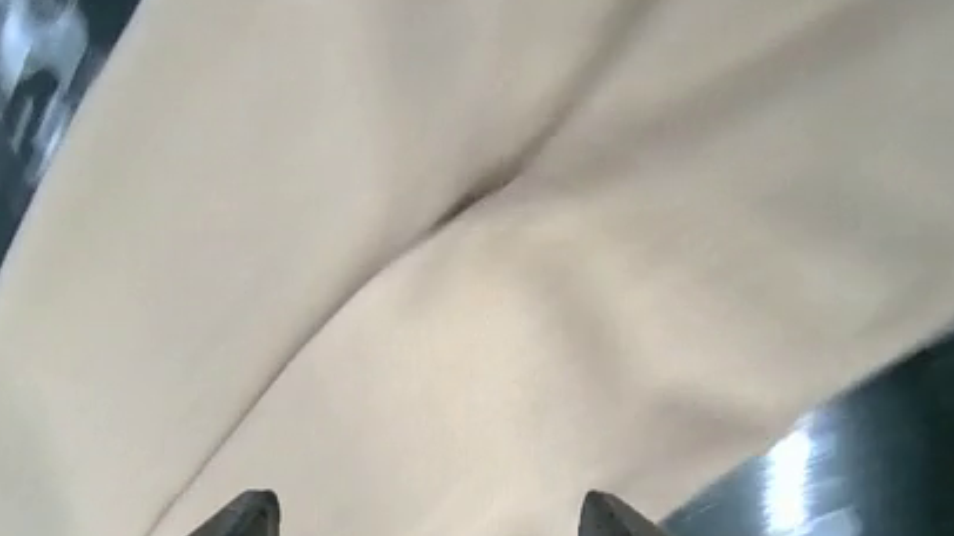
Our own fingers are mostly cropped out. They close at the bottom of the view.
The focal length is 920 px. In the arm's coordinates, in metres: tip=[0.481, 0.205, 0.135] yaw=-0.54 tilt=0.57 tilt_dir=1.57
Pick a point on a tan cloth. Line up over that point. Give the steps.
Tan cloth: at (513, 158)
Where the gripper would land: (566, 304)
Gap right in the picture: about -0.016 m
Gap up in the picture: about 0.040 m
Picture right, in the arm's axes = (cos(yaw), sin(yaw)) = (cos(-0.54), sin(-0.54)) = (0.858, -0.514)
Picture up, in the arm's axes = (-sin(yaw), cos(yaw)) = (0.514, 0.858)
Move = gap right * picture right + gap up * picture up = -0.016 * (0.858, -0.514) + 0.040 * (0.514, 0.858) = (0.007, 0.043) m
Target = tip + move = (0.481, 0.205) + (0.007, 0.043) = (0.488, 0.248) m
Length of the move = sqrt(0.007^2 + 0.043^2) = 0.044 m
Lined up already (within 0.02 m)? 0.044 >= 0.02, so no
